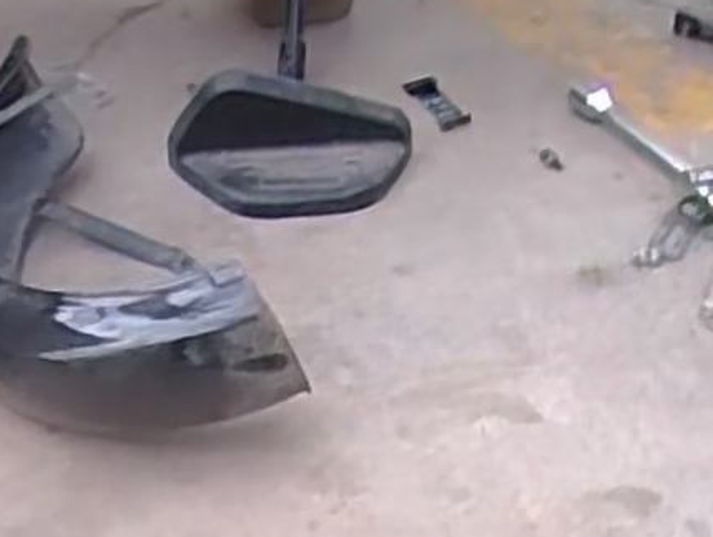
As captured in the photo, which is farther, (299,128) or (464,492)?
(299,128)

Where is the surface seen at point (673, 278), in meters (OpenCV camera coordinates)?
(0.233, 0.008, 0.865)

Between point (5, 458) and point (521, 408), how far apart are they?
34.3cm

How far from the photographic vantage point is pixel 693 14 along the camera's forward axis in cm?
113.8

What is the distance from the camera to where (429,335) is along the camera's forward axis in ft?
2.701

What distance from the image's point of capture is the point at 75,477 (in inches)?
28.25

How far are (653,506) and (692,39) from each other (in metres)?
0.585

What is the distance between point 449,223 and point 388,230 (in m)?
0.051

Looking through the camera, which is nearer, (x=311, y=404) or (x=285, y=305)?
(x=311, y=404)

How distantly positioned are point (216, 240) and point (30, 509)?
27.6cm

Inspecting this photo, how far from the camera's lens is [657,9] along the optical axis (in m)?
1.159

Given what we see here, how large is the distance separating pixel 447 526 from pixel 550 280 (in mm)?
245

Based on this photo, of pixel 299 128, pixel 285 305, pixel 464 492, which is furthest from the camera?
pixel 299 128

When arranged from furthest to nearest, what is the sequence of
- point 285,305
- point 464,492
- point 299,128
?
point 299,128 > point 285,305 > point 464,492

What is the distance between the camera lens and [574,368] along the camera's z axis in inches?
31.52

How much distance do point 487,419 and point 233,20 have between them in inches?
23.41

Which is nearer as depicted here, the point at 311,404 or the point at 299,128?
the point at 311,404

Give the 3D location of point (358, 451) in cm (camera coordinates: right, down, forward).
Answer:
(0.1, 11.9, 73.6)

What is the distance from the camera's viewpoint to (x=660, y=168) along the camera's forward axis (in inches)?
37.17

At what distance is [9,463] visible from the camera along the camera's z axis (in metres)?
0.720

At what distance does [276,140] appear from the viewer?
95.2cm

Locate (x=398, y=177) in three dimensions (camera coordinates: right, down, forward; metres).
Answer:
(0.034, -0.077, 0.967)

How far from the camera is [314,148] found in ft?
3.142
